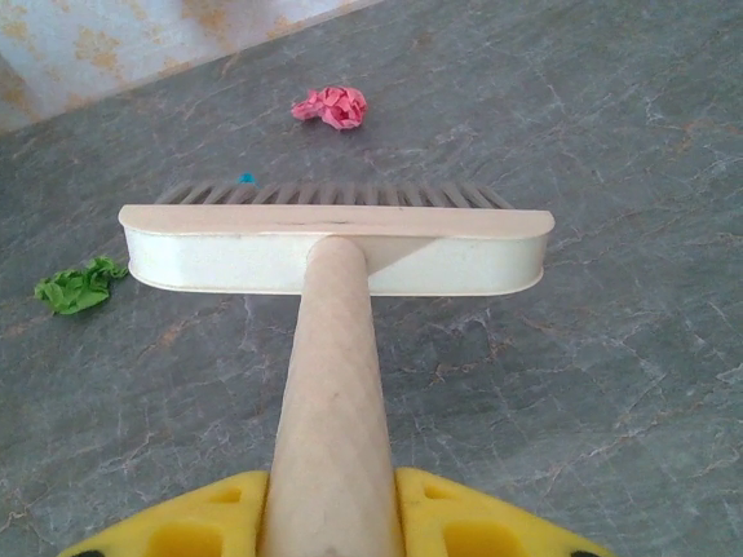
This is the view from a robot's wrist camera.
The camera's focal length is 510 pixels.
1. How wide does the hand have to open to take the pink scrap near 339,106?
29 millimetres
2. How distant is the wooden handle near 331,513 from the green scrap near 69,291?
377 millimetres
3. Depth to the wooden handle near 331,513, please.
75 millimetres
